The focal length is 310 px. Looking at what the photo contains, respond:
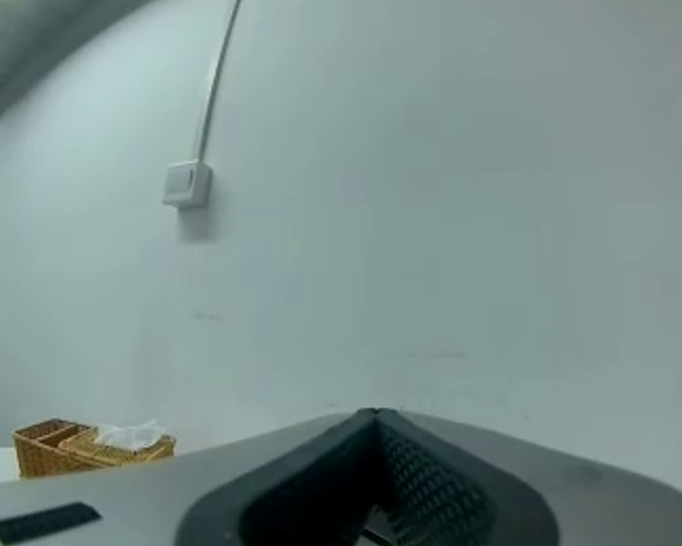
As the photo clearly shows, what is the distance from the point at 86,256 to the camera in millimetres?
758

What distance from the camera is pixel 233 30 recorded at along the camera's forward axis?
67.8 cm

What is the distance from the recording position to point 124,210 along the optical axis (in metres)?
0.718

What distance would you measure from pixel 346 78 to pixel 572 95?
415 mm

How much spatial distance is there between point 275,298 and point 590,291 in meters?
0.508

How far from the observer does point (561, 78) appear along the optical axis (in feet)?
1.366

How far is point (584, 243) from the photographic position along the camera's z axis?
1.277 ft

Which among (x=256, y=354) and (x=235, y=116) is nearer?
(x=256, y=354)

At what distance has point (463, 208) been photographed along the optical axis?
45.7 centimetres

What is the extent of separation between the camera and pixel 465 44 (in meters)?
0.480

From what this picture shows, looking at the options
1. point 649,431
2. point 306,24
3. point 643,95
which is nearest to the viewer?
point 649,431

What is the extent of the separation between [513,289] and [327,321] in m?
0.294

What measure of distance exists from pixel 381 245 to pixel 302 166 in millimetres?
213

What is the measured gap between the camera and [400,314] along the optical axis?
0.474 metres

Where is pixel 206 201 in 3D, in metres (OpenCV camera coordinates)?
(-0.279, -0.144, 0.624)

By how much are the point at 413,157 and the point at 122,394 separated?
0.810 metres

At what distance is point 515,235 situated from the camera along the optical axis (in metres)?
0.427

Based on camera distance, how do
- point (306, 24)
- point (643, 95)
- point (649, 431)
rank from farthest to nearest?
point (306, 24)
point (643, 95)
point (649, 431)

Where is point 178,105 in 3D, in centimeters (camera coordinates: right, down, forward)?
(-41.2, -41.0, 69.9)

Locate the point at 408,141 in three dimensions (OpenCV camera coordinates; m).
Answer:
(0.111, -0.222, 0.497)

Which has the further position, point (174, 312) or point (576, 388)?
point (174, 312)

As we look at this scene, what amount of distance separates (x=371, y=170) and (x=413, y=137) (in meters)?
0.092

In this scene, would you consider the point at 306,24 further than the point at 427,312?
Yes
